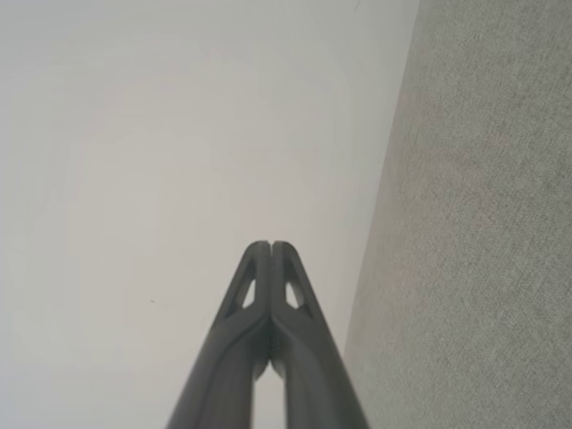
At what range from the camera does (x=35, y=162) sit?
515 mm

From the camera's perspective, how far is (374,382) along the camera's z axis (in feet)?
1.40

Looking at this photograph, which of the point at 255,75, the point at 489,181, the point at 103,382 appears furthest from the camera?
the point at 103,382

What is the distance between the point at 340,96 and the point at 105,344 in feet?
1.72

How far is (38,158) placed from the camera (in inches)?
20.20

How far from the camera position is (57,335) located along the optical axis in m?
0.65

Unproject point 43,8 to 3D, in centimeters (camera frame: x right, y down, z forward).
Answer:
(-26.9, -22.8, 43.2)

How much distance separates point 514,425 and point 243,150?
16.34 inches

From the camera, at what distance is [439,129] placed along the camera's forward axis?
27.8cm

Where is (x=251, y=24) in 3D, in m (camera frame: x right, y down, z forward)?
(-0.040, -0.222, 0.472)

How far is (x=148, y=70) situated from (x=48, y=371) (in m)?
0.52

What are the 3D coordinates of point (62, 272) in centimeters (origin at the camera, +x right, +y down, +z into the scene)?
(-32.3, 8.4, 59.6)

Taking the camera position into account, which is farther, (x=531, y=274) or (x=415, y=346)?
(x=415, y=346)

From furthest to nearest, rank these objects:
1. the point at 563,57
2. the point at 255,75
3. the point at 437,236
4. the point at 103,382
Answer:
1. the point at 103,382
2. the point at 255,75
3. the point at 437,236
4. the point at 563,57

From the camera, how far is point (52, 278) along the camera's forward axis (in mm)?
600

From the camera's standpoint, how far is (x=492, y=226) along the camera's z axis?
218mm

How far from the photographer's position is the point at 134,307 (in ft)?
2.12

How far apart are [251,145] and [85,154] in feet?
0.70

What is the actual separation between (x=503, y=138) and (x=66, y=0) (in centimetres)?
46.0

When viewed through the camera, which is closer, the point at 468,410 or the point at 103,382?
the point at 468,410

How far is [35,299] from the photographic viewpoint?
611mm

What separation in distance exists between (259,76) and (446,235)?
12.73 inches

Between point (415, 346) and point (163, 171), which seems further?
point (163, 171)
